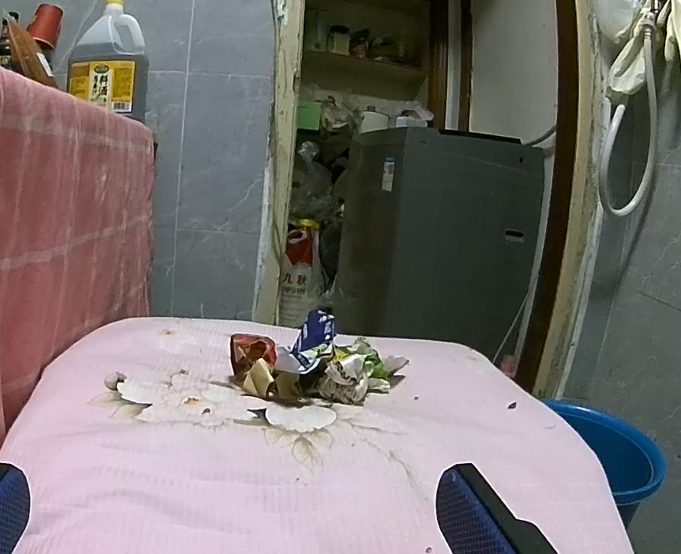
- Estimate the distance between the camera and the spot at (24, 499). In metres, please.
- The spot at (24, 499) has a depth from the camera of 0.086 m.
- Is the gap between the camera and the spot at (484, 318) smaller than 2.6 m?
- yes
- Seen from the camera, which is farther off, the spot at (86, 488) or the spot at (457, 292)?
- Measured from the camera, the farther of the spot at (86, 488) and the spot at (457, 292) is the spot at (457, 292).
- What's the distance between the spot at (86, 488) and the spot at (484, 318) in metres?
- From the spot at (86, 488) to the spot at (484, 318) it is 1.360 m.
- depth from camera for the spot at (426, 361)
In metres, please.
- In this image, the depth of the spot at (426, 361) is roughly 0.514 m.
